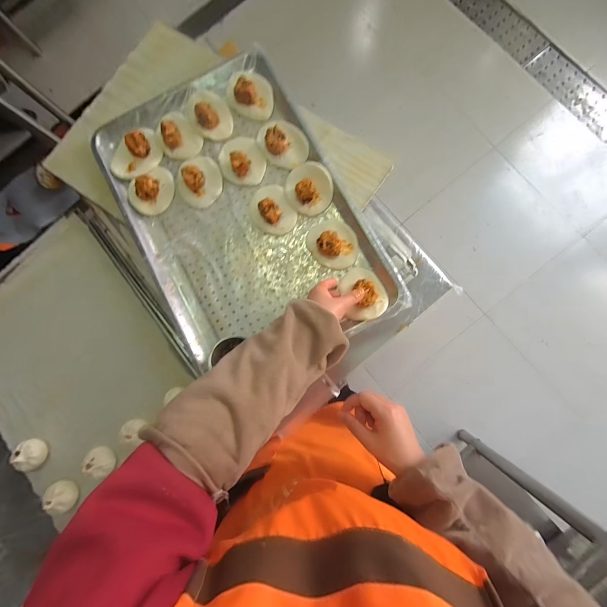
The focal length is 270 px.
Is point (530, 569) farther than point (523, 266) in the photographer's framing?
No

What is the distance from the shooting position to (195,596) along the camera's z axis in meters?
0.184

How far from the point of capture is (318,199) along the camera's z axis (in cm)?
50.6

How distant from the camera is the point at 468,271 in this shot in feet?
4.274

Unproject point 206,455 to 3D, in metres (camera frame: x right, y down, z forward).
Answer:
(-0.090, 0.140, 0.252)

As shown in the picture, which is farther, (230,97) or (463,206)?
(463,206)

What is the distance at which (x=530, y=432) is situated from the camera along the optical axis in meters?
1.315

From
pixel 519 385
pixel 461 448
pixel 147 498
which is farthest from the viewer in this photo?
pixel 519 385

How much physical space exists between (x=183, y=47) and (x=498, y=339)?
1549 millimetres

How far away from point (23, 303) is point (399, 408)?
0.749m

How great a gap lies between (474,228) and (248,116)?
117.3cm

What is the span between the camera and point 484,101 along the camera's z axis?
121.3 cm

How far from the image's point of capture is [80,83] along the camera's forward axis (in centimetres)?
149.8

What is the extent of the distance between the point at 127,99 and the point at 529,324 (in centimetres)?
166.3

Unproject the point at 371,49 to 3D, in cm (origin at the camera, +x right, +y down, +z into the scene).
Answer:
(32.7, -122.5, 131.7)

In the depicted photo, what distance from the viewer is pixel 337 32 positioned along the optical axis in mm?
1335

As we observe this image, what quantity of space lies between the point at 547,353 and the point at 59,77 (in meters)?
2.826

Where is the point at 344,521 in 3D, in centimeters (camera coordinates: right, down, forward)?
(3.4, 17.9, 22.5)

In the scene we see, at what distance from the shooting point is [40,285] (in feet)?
1.881

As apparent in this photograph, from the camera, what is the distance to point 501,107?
47.49 inches

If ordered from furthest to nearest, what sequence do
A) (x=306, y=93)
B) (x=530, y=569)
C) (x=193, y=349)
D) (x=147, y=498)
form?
(x=306, y=93), (x=193, y=349), (x=530, y=569), (x=147, y=498)

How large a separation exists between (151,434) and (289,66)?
71.40 inches
